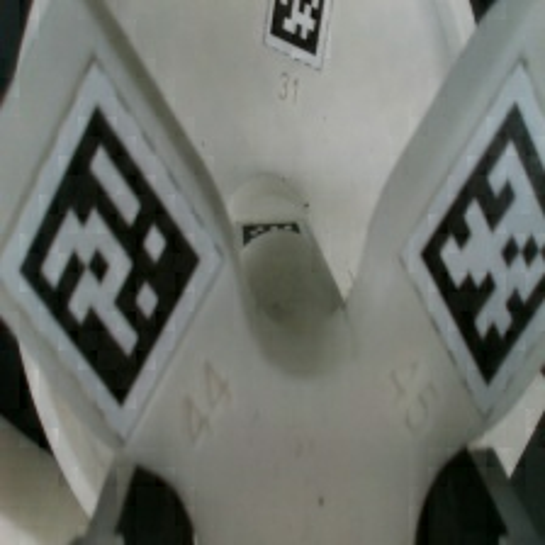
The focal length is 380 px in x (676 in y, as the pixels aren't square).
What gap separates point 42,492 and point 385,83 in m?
0.185

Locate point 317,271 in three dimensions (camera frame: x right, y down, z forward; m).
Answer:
(0.011, 0.000, 0.104)

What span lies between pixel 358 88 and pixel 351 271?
46 mm

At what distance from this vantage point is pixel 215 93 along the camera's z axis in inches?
6.31

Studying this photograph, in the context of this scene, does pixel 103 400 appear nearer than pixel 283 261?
Yes

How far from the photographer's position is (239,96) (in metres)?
0.161

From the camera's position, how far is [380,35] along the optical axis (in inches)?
6.43

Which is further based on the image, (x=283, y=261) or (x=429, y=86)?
(x=429, y=86)

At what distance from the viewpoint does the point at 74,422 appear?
167 millimetres

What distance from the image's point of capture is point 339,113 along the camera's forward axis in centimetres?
16.7

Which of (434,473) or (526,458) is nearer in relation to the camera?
(434,473)

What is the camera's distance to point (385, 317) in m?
0.065

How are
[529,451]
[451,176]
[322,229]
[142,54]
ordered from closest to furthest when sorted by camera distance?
1. [451,176]
2. [142,54]
3. [322,229]
4. [529,451]

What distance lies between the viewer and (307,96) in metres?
0.165

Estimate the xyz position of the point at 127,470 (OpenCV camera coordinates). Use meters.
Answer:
(-0.026, 0.020, 0.068)

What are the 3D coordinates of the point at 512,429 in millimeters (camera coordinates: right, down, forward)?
(108, 42, 176)

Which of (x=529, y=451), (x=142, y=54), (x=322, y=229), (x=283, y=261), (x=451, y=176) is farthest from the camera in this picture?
(x=529, y=451)

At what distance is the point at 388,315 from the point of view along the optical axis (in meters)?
0.065

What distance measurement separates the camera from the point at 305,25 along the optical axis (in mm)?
160

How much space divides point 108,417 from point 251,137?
111mm

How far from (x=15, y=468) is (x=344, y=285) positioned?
0.156 m

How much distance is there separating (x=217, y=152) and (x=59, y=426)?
0.093m
